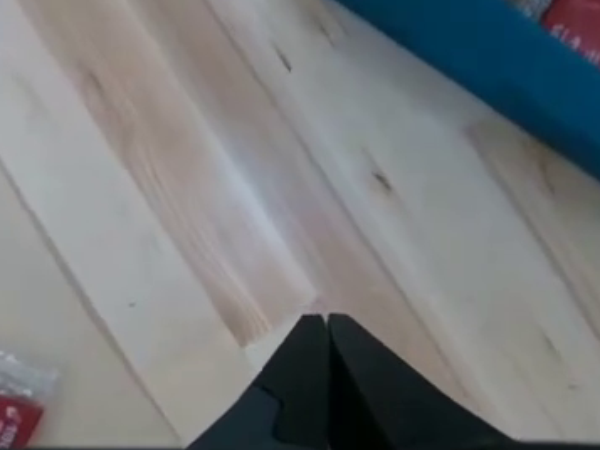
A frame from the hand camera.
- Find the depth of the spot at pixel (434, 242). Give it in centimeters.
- Roughly 27.3 centimeters from the viewpoint.
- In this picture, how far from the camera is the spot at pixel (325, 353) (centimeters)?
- 8.5 centimeters.
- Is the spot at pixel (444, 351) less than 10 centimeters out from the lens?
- Nope.
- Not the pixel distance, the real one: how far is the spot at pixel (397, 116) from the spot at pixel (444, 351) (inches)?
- That's roughly 4.7 inches.
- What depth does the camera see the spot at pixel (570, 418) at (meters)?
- It's 0.273 meters away.
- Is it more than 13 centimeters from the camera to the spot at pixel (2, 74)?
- Yep.
